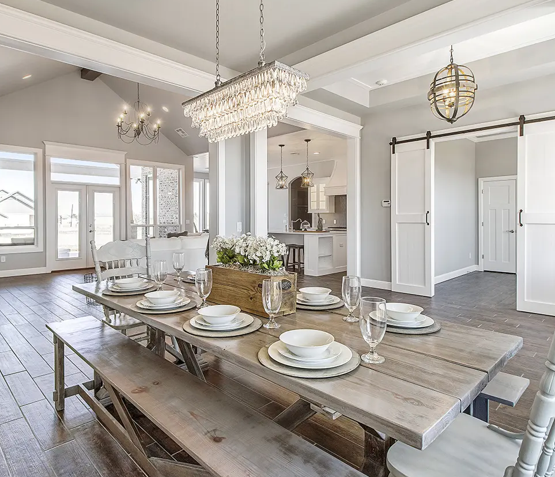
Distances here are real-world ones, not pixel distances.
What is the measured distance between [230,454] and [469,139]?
812cm

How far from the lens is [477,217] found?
8.03 m

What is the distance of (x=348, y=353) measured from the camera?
1209mm

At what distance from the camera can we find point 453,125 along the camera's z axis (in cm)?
512

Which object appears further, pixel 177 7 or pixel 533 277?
pixel 533 277

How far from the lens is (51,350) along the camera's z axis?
10.6 ft

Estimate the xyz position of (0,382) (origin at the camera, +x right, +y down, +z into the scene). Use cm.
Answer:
(-200, 104, 261)

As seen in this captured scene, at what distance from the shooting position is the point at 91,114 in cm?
892

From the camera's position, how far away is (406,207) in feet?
18.4

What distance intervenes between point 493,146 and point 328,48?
5729 mm

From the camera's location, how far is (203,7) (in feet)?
9.73

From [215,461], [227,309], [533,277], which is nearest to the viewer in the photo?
[215,461]

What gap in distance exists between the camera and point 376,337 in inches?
45.5

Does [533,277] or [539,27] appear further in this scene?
[533,277]

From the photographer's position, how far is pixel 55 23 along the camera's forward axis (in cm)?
284

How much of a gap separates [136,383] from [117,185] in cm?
884

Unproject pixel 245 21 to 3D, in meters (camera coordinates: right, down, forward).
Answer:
(-0.28, -1.90, 3.19)

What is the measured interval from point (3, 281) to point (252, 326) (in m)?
7.50

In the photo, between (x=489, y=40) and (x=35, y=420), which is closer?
(x=35, y=420)

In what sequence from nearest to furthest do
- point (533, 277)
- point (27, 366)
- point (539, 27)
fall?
point (27, 366)
point (539, 27)
point (533, 277)

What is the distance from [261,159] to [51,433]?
333cm

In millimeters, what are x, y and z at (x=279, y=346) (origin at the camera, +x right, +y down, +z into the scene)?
(6, 378, 1273)

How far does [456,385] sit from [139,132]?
7.42 m
